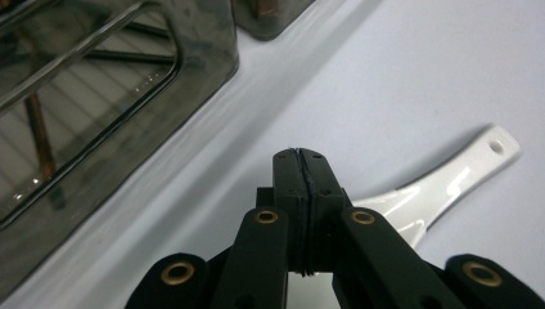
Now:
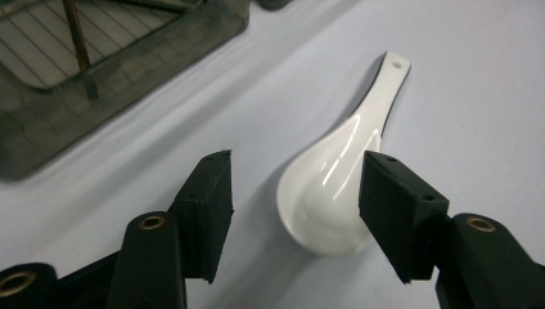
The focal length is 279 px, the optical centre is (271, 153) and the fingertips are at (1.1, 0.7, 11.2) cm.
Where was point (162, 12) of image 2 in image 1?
[139, 64]
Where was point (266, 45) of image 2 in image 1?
[263, 88]
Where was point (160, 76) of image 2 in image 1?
[142, 152]
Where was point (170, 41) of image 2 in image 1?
[151, 107]
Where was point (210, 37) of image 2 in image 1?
[196, 91]
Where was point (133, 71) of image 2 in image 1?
[109, 153]
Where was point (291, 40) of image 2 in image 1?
[292, 78]
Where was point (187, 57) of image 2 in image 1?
[171, 121]
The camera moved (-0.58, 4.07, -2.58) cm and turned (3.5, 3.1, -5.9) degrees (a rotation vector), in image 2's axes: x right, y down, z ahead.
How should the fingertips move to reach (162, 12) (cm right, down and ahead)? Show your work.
Same point in image 1: (139, 64)
Lens distortion: small
Corrected for the turn = (139, 64) rotated by (-3.5, -3.1, 5.9) degrees = (132, 66)
Disparity in y = 66 - 12 = 54 px
Pixels from centre = 66 - 153 = -87 px
Depth = (focal length · move down - pixels from centre · move ahead) / disparity = (279 · 4.07 - (-87) · (-2.58)) / 54 = (1135.53 - 224.46) / 54 = 911.07 / 54 = 16.9 cm
Right of the camera = (x - centre x) · depth / focal length = (162 - 271) · 16.9 / 279 = -6.6 cm
Down from the camera = (y - centre y) · depth / focal length = (12 - 153) · 16.9 / 279 = -8.5 cm
From the fingertips = (right, down, depth) - fingertips = (-6.6, -8.5, 16.9) - (1.1, 0.7, 11.2) = (-7.7, -9.2, 5.7) cm
Between the fingers? no
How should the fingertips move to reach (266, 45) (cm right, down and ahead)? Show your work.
Same point in image 1: (263, 88)
Lens distortion: small
Corrected for the turn = (263, 88) rotated by (-3.5, -3.1, 5.9) degrees = (254, 104)
Disparity in y = 104 - 45 = 59 px
Pixels from centre = 104 - 153 = -49 px
Depth = (focal length · move down - pixels from centre · move ahead) / disparity = (279 · 4.07 - (-49) · (-2.58)) / 59 = (1135.53 - 126.42) / 59 = 1009.11 / 59 = 17.1 cm
Right of the camera = (x - centre x) · depth / focal length = (266 - 271) · 17.1 / 279 = -0.3 cm
Down from the camera = (y - centre y) · depth / focal length = (45 - 153) · 17.1 / 279 = -6.6 cm
From the fingertips = (right, down, depth) - fingertips = (-0.3, -6.6, 17.1) - (1.1, 0.7, 11.2) = (-1.4, -7.3, 5.9) cm
Between the fingers? no
